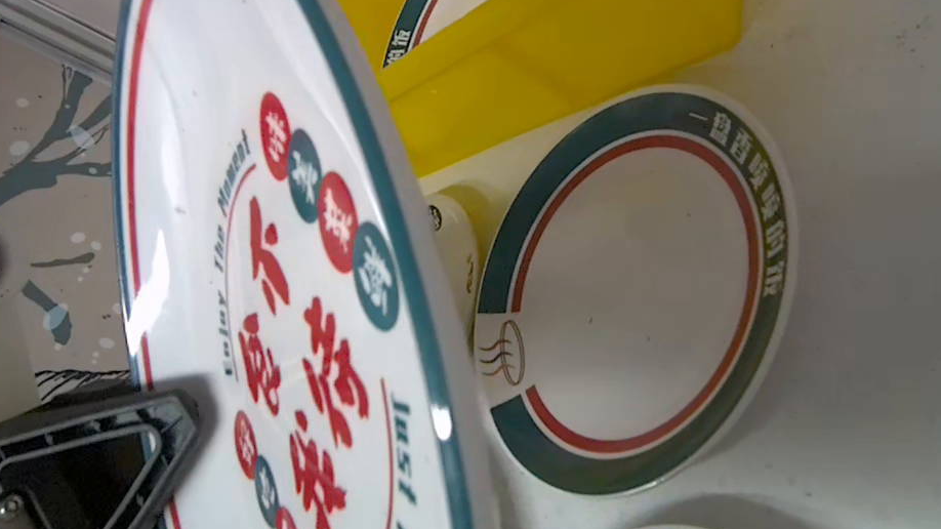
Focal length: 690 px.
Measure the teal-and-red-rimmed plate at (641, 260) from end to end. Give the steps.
Actual size ≈ 17.6 cm
Edge pixels: (548, 483), (724, 96)
Size in pixels = √((724 - 548)² + (483 - 96)²) = 425 px
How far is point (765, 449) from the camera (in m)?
0.25
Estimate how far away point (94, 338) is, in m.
0.80
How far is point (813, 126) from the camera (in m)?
0.28
